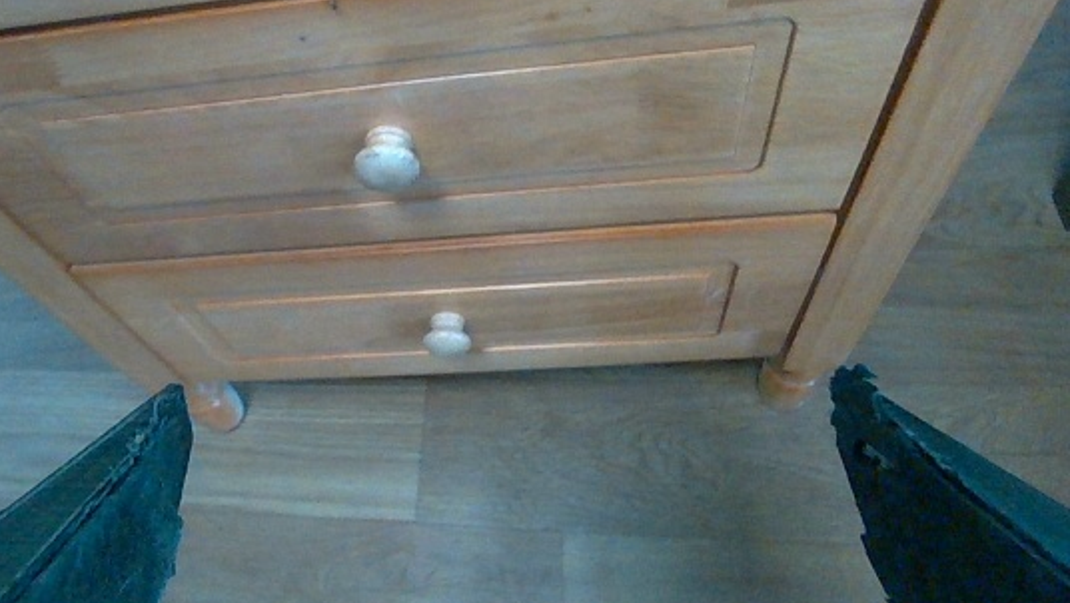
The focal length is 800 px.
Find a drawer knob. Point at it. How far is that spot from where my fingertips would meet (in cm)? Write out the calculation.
Where the fingertips would meet: at (495, 405), depth ~ 10.0 cm
Drawer knob: at (388, 166), depth ~ 29.6 cm
Forward = object depth - fingertip depth = 29.6 - 10.0 = 19.6 cm
Right of the fingertips ~ -2.4 cm
Down from the fingertips ~ -4.5 cm
Distance = sqrt(forward**2 + right**2 + down**2) = sqrt(19.6**2 + (-2.4)**2 + (-4.5)**2) = 20.3 cm
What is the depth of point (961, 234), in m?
0.600
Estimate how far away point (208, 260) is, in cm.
38.7
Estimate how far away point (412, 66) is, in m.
0.275
